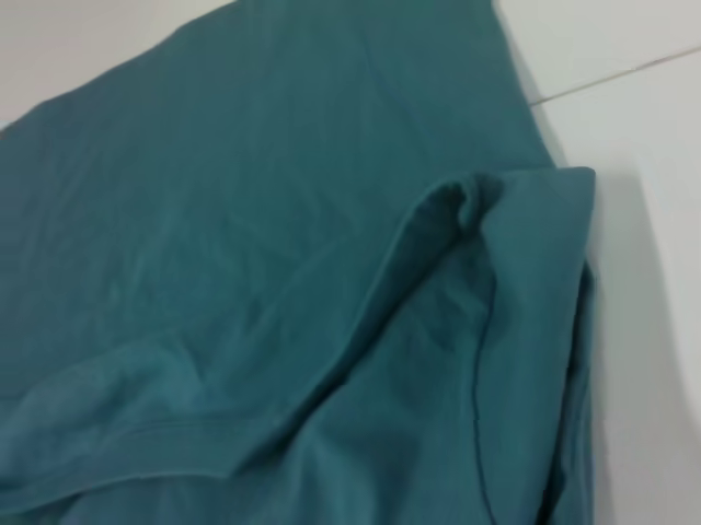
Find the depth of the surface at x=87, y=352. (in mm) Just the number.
381
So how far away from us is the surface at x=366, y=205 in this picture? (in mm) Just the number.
340
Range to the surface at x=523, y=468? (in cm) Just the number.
23.8
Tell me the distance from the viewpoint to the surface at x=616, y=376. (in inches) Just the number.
9.7
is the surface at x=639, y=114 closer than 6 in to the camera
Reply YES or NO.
NO
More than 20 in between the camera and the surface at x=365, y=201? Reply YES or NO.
NO
